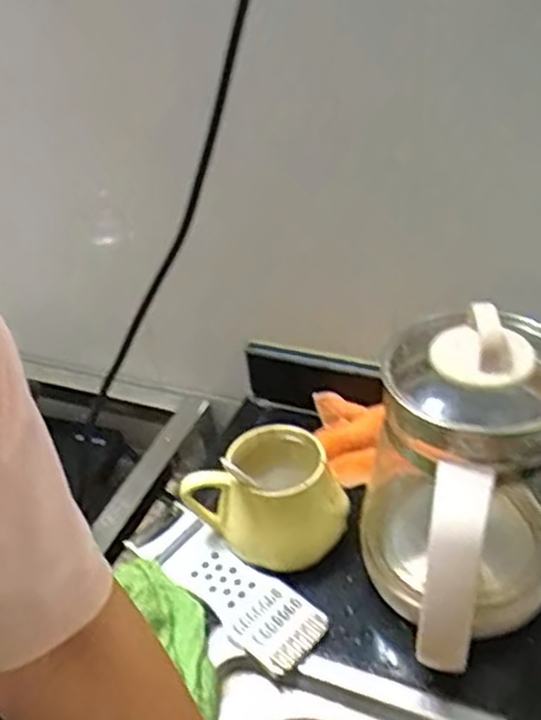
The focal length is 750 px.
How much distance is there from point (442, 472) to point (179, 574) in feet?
0.777

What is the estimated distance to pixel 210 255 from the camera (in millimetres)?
729

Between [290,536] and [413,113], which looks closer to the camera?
[290,536]

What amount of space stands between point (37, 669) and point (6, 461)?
11.2 centimetres

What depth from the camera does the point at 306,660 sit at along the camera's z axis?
0.505 m

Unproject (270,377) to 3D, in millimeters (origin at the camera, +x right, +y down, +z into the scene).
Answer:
(0, 17, 702)

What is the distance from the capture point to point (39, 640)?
31.6cm

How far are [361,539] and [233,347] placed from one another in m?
0.254

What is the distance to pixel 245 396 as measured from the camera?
0.730 meters

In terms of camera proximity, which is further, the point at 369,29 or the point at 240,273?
the point at 240,273

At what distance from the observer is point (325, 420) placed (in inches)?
26.71

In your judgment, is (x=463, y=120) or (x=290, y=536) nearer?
(x=290, y=536)

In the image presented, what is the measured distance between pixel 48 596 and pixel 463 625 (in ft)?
0.782

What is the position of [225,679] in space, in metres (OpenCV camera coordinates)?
(-0.031, 0.221, 0.512)

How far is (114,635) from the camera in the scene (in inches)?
13.79

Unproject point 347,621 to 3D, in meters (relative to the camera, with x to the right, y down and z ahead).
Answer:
(0.054, 0.184, 0.522)

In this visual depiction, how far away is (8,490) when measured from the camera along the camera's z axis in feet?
0.948

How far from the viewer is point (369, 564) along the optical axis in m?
0.535

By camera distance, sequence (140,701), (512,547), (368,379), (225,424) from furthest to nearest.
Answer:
(225,424), (368,379), (512,547), (140,701)

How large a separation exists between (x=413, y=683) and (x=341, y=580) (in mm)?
91

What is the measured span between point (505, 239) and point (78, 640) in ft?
1.725

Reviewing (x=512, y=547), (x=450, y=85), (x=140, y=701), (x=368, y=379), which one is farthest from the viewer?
(x=368, y=379)

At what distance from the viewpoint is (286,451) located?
0.565 m
